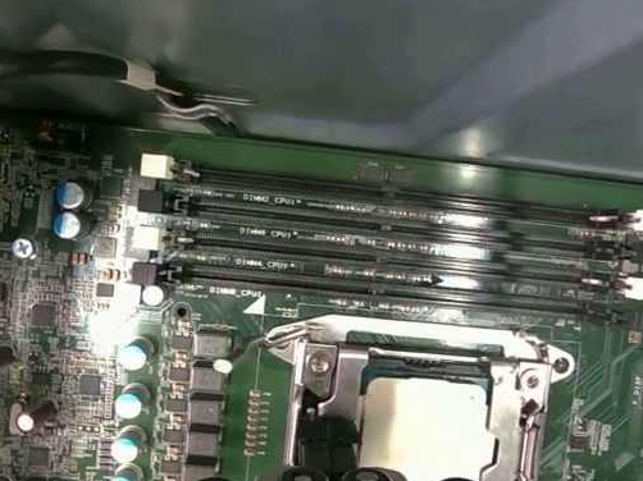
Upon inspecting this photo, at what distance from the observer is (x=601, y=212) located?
0.168 metres

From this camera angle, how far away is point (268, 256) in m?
0.161

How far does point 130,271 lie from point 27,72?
0.246 feet

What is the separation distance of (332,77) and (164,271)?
0.074m

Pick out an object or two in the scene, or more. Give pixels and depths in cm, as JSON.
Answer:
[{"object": "green motherboard", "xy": [53, 331], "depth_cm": 15.5}]

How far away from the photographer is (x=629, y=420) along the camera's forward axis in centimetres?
17.8

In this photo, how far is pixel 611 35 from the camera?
0.073 metres

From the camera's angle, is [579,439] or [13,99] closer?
[13,99]

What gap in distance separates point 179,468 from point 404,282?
94 mm

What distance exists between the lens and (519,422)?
16.8cm

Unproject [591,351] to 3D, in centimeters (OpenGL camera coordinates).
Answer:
(9.2, -3.8, -17.6)

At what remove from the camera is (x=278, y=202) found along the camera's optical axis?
0.160m

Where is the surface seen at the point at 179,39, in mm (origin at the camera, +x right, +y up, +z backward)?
(-27, 39, -96)

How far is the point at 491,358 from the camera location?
166 millimetres

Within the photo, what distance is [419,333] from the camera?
0.167 m

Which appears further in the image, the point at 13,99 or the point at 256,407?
the point at 256,407

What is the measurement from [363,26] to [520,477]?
0.152 m

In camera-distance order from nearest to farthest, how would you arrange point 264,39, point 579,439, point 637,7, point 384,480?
point 637,7 → point 264,39 → point 384,480 → point 579,439
